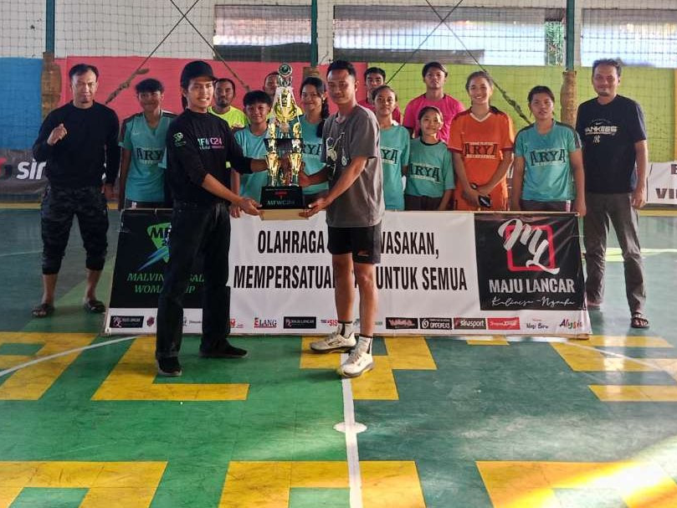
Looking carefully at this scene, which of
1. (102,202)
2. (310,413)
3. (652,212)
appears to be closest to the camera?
(310,413)

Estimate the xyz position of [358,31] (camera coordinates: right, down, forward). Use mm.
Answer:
(451, -4991, 20229)

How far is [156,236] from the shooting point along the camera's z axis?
7.33 meters

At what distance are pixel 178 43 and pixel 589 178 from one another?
14.2m

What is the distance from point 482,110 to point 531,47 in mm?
13762

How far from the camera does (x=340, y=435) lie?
4919 millimetres

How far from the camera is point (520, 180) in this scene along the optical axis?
7866 mm

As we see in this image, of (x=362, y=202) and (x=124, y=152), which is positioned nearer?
(x=362, y=202)

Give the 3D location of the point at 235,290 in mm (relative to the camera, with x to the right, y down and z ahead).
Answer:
(-824, 295, 7247)

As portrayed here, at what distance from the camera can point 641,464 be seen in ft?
14.8

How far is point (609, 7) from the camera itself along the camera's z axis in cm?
2039

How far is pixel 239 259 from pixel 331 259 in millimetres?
805

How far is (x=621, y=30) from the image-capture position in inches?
811

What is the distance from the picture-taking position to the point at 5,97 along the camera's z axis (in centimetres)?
1920

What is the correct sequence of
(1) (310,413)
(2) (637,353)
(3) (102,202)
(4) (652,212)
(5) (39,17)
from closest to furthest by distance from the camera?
(1) (310,413), (2) (637,353), (3) (102,202), (4) (652,212), (5) (39,17)

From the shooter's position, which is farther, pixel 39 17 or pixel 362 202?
pixel 39 17

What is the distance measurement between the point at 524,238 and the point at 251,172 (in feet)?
7.76

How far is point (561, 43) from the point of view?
67.3 feet

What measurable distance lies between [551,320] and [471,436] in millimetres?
2519

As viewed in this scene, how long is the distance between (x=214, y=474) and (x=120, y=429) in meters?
0.88

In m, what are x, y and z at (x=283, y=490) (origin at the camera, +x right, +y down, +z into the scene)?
(-0.26, 1.10, 4.19)

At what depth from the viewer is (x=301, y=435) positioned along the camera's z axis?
4927 mm
